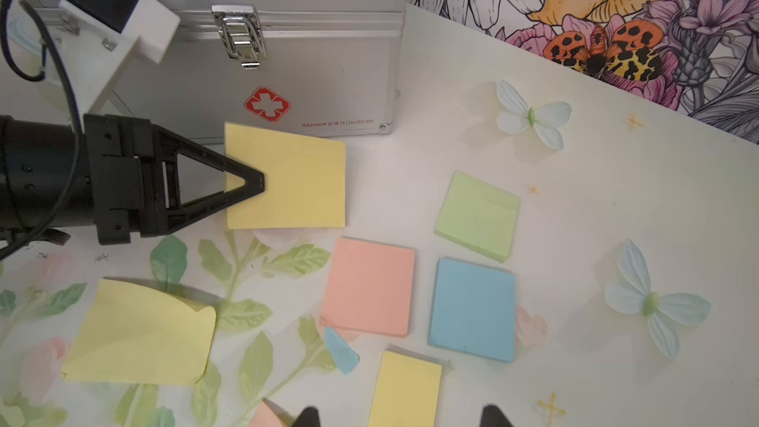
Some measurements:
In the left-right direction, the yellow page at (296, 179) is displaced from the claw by 4 inches to the left.
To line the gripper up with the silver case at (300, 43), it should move 3 inches to the left and 4 inches up.
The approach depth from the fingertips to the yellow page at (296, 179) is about 8 inches.
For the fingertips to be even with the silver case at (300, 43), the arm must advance 9 inches.
